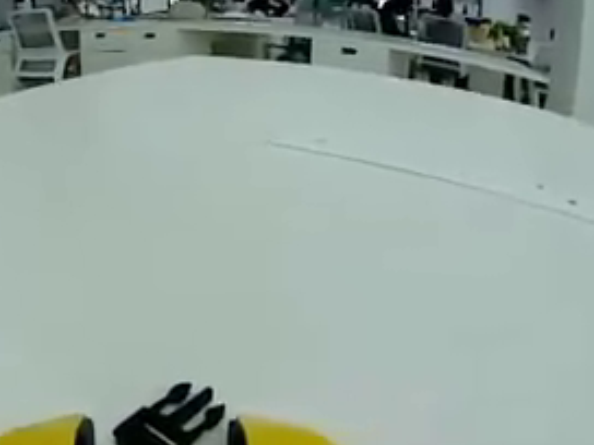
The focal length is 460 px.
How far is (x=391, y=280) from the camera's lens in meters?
0.22

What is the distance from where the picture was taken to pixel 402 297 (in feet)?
0.68

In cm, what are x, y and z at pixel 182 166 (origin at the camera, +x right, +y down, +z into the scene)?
(-8.3, -4.1, 32.5)

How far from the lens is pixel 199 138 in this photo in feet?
1.29

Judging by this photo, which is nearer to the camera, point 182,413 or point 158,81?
point 182,413

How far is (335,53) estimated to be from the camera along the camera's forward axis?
2340mm

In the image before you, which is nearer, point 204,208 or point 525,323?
point 525,323

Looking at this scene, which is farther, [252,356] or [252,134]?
[252,134]

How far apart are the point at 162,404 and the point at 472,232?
0.725 ft

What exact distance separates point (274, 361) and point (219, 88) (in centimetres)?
53.3

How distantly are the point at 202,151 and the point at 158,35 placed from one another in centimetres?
253.0

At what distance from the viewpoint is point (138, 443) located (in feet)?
0.38

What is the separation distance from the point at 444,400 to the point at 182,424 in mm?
92

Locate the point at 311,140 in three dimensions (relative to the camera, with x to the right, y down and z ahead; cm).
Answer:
(1.5, -7.4, 41.7)

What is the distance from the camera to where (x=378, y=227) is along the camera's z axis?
0.884 ft

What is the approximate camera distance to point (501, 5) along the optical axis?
4531 mm

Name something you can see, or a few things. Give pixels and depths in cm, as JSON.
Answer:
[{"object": "white table", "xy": [448, 315], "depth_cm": 19.9}]

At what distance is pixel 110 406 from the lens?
0.13m
